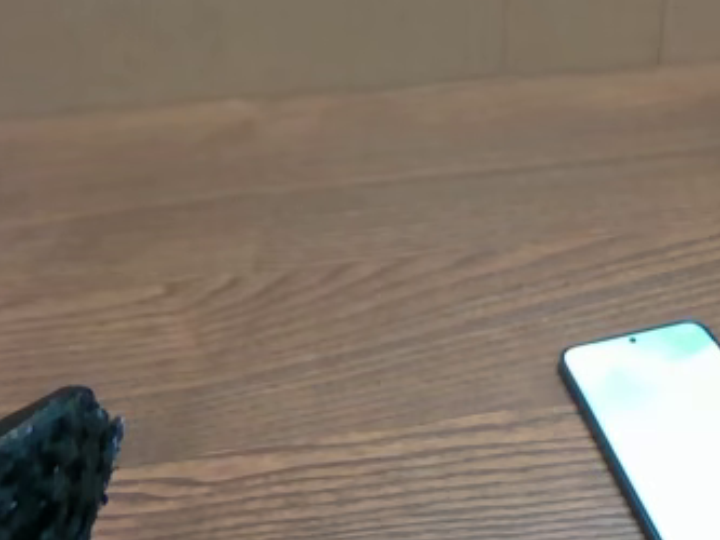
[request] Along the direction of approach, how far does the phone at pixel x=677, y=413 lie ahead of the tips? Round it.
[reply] 15 cm
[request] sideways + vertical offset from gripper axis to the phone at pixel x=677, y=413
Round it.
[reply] right by 10 cm, then down by 15 cm
